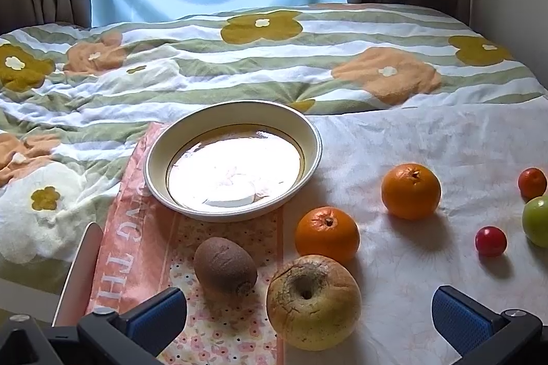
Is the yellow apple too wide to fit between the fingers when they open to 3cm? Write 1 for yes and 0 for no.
1

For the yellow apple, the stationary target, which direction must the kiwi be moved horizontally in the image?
right

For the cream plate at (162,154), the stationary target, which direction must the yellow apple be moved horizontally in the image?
left

